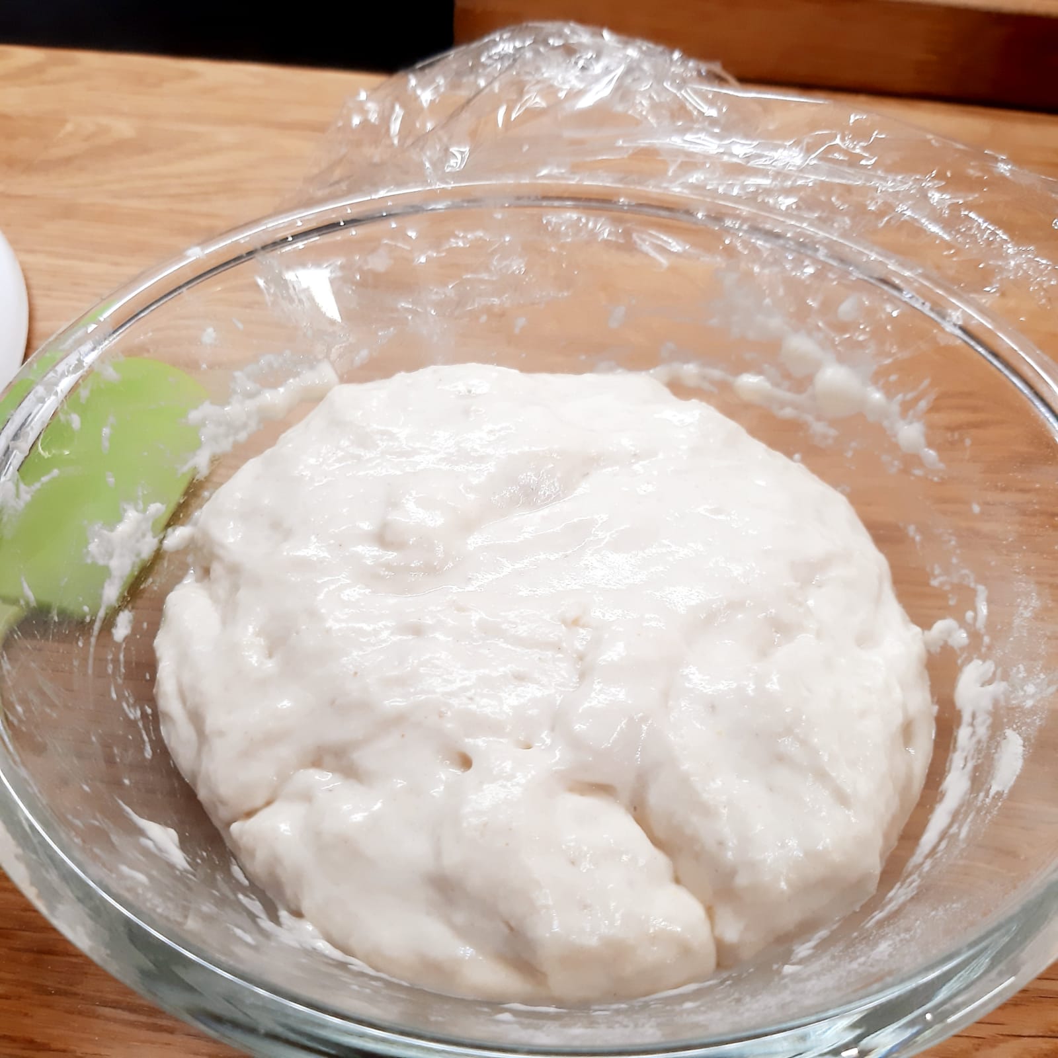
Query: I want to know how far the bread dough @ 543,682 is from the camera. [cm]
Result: Looks like 31.8 centimetres.
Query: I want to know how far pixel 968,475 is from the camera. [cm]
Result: Looks like 38.9 centimetres.
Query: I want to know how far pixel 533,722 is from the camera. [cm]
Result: Looks like 31.2 centimetres.
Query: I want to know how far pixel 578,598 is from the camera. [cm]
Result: Looks like 33.1 centimetres.
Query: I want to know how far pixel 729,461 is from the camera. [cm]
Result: Looks like 37.1 centimetres.
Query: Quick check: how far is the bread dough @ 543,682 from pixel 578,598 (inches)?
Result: About 0.9 inches.
